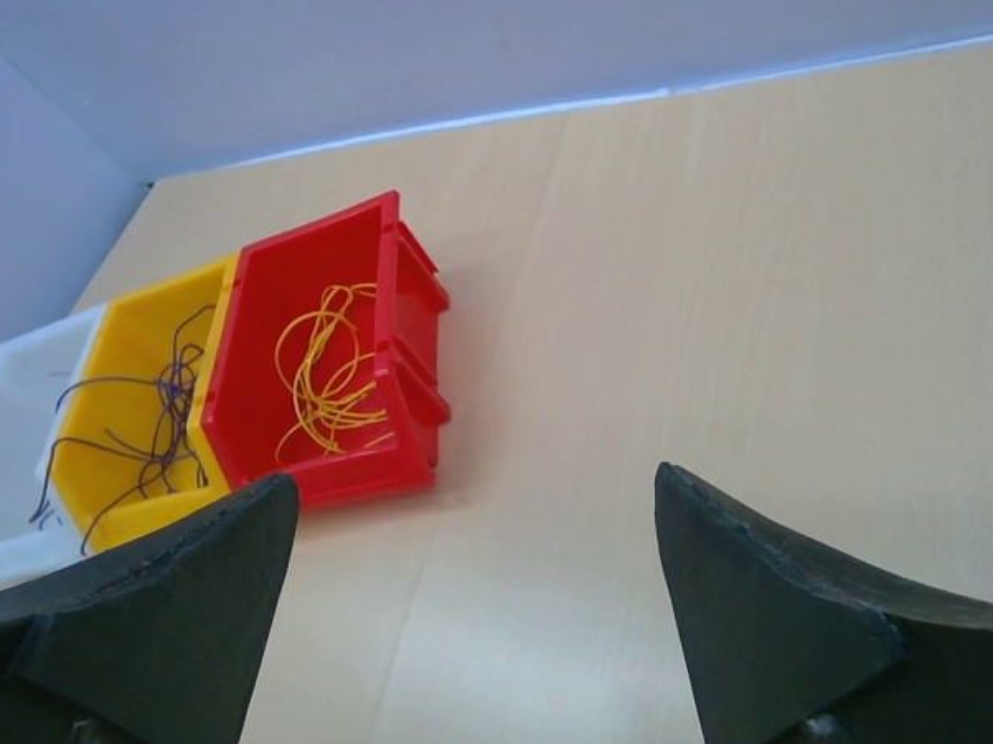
Input: Would taping a card over the left half of the image leave the yellow bin at [132, 345] mostly uncovered?
Output: No
Input: For a grab at the centre of this view, which way would the grab be too far relative to the yellow bin at [132, 345], right or left?
Output: Right
